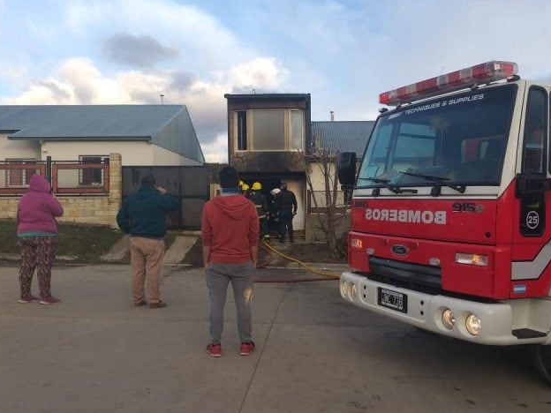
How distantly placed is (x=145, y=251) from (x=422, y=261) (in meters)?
3.96

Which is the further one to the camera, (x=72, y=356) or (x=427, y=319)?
(x=72, y=356)

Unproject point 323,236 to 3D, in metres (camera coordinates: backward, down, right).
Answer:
(-14.54, 0.86, 1.36)

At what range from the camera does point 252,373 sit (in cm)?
465

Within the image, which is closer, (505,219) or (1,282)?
(505,219)

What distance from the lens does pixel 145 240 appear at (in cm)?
695

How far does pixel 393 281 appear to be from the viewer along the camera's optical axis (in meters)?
4.84

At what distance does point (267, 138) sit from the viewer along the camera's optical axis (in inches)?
746

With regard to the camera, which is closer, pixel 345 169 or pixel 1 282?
pixel 345 169

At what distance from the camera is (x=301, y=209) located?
18.5 meters

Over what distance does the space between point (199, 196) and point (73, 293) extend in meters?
8.62

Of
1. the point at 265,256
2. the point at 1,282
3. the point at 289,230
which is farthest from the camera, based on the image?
the point at 289,230

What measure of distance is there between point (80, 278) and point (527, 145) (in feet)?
26.4

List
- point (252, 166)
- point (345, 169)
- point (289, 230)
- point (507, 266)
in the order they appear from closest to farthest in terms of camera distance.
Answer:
1. point (507, 266)
2. point (345, 169)
3. point (289, 230)
4. point (252, 166)

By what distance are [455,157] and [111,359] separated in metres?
3.67

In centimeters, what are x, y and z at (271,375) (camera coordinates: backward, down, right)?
(-460, 150, -3)

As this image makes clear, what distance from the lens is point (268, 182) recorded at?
62.3 ft

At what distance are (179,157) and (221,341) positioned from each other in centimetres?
2299

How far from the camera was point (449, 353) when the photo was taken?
17.4ft

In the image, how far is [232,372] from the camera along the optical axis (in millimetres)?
4658

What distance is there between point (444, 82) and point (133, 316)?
15.3ft

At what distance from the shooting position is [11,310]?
6898 millimetres

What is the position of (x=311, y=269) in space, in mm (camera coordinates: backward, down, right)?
(-10461, 1279, 728)
